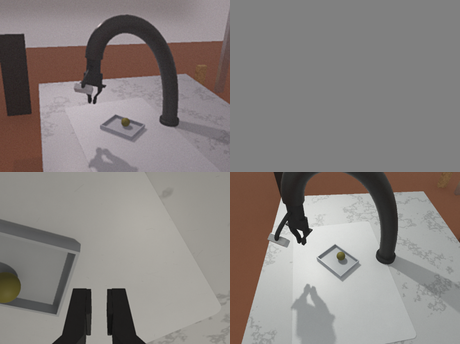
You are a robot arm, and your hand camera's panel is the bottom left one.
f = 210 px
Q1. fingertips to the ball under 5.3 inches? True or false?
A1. false

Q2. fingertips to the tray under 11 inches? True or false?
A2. true

